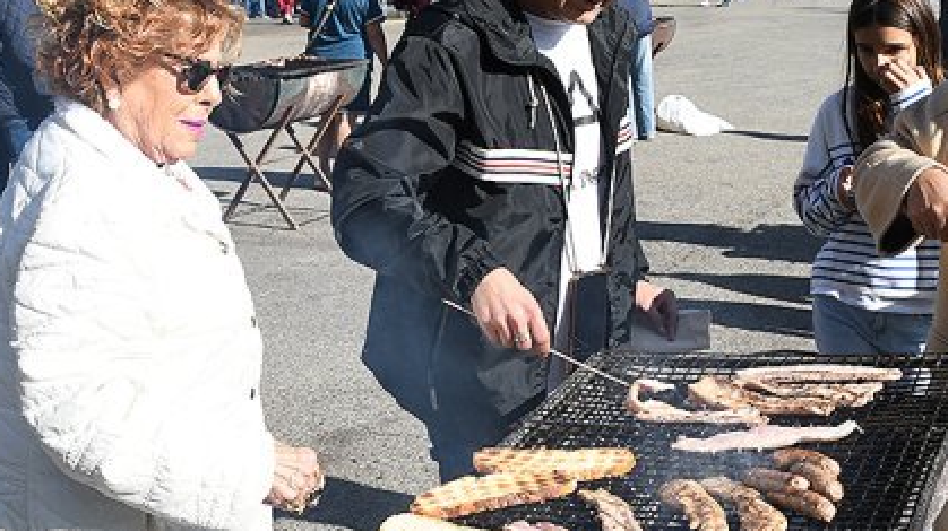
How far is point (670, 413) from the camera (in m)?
3.160
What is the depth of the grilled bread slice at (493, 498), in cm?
264.5
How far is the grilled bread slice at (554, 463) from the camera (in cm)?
281.1
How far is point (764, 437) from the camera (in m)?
2.988
